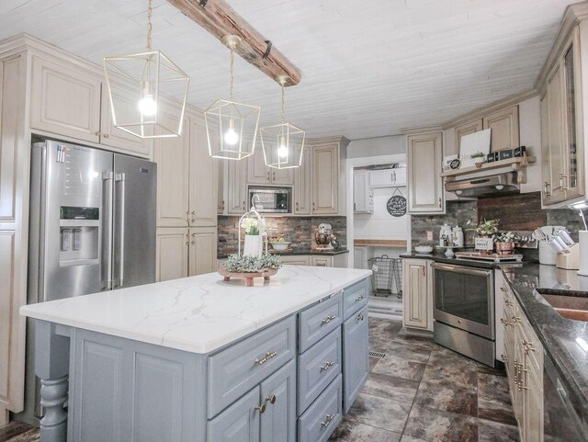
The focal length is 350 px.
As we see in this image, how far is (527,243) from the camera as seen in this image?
3.38 m

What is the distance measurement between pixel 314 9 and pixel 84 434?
90.8 inches

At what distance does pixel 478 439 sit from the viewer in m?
2.04

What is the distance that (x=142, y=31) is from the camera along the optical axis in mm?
2260

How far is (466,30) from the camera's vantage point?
7.23 feet

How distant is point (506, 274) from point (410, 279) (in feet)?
5.13

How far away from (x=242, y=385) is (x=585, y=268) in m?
2.29

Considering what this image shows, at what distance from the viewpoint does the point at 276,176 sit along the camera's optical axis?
4738 mm

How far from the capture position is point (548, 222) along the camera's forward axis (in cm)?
321

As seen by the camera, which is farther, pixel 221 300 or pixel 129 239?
pixel 129 239

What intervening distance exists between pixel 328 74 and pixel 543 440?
103 inches

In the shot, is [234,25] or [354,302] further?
[354,302]

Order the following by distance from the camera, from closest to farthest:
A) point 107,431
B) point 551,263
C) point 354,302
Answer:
point 107,431
point 354,302
point 551,263

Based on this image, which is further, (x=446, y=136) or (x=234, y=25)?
(x=446, y=136)

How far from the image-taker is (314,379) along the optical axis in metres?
1.80

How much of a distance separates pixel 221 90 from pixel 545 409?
3.14 m

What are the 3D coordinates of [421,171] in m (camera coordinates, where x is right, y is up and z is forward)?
(1.53, 0.60, 4.21)

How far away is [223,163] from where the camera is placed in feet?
14.4

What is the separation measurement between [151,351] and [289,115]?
10.4 feet

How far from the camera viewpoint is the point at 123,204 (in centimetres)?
273

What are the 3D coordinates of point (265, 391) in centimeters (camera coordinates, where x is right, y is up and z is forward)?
(-11, -68, 139)

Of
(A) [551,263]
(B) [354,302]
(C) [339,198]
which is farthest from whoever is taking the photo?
(C) [339,198]

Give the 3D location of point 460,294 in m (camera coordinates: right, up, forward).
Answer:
(1.59, -0.70, 3.35)
